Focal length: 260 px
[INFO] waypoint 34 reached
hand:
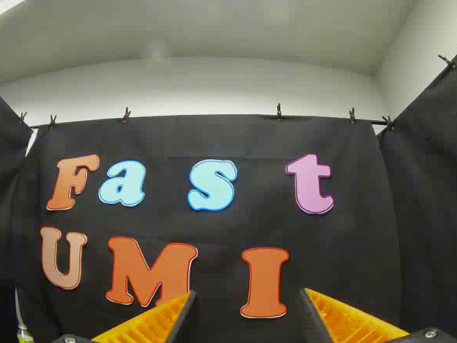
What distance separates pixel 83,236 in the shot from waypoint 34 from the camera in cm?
about 83.3 centimetres

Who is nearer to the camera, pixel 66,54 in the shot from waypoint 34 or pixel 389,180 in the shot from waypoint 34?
pixel 389,180 in the shot from waypoint 34

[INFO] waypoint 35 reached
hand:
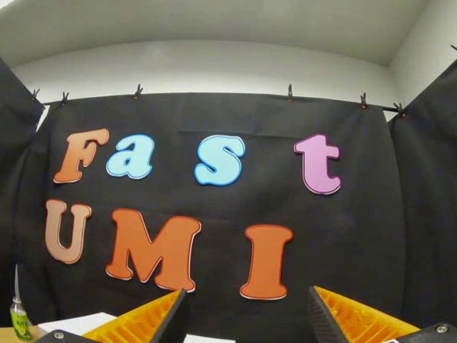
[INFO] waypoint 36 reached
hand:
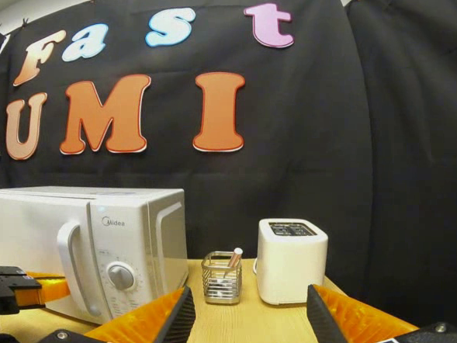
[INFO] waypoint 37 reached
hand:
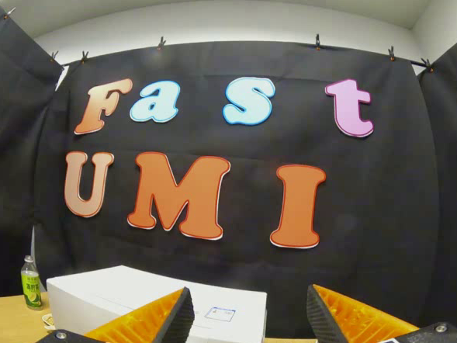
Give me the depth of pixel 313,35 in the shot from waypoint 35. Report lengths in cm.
about 187.3 centimetres

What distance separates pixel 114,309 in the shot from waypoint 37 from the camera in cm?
about 30.8 centimetres

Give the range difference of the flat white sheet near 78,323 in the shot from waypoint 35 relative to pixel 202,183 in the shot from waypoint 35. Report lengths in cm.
about -45.0 centimetres

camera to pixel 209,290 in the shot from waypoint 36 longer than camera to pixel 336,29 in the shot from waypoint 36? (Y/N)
N

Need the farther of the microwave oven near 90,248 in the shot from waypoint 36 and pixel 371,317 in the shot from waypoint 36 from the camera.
the microwave oven near 90,248 in the shot from waypoint 36

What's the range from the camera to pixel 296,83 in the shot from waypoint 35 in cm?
about 186.3 centimetres

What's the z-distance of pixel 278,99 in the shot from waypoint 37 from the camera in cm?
about 84.6 centimetres

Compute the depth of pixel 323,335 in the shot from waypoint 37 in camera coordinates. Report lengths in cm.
about 9.6 centimetres

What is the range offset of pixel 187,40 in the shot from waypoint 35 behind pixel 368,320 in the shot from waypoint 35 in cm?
about 198.3 centimetres

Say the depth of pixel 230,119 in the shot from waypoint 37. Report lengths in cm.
about 84.3 centimetres

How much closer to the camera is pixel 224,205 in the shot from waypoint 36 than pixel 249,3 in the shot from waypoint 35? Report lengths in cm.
88.2 centimetres

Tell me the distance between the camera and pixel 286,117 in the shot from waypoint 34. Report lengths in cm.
about 110.1 centimetres

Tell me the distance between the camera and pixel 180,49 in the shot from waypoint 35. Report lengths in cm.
about 201.8 centimetres

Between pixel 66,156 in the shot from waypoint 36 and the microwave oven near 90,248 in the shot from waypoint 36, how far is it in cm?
about 62.2 centimetres

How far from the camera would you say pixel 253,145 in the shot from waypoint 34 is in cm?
about 101.2 centimetres

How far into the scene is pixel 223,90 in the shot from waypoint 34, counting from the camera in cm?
about 196.7 centimetres

